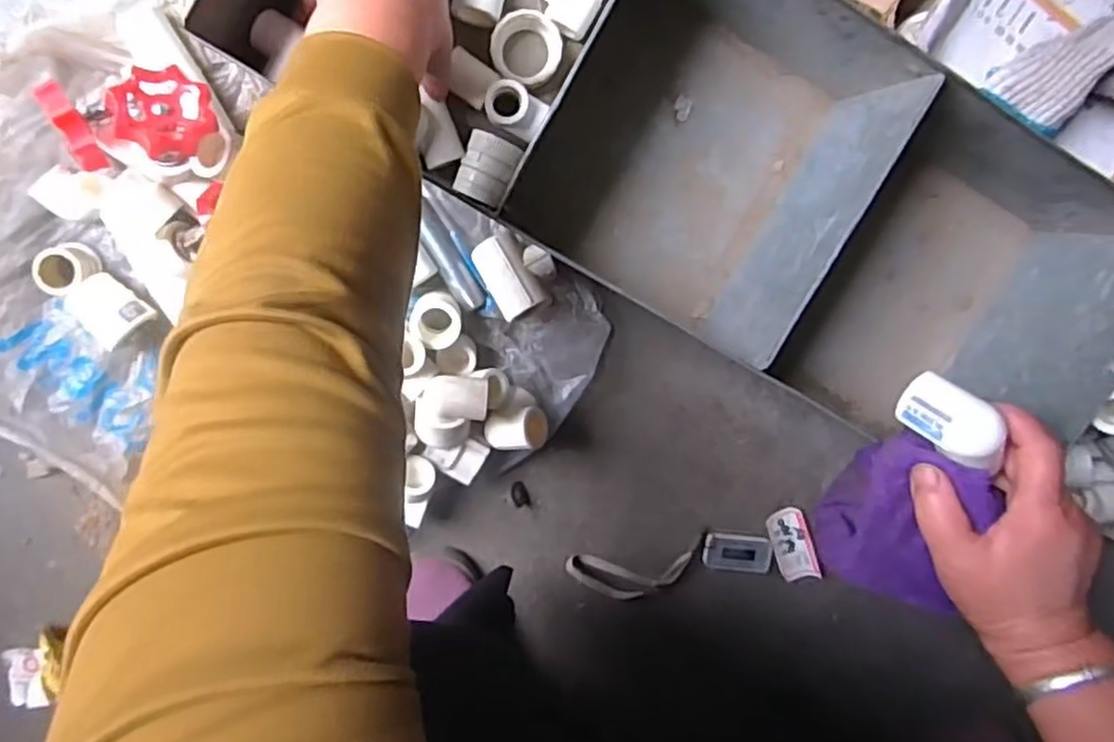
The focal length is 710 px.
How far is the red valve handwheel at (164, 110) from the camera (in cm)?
42.2
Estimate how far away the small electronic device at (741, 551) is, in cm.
55.2
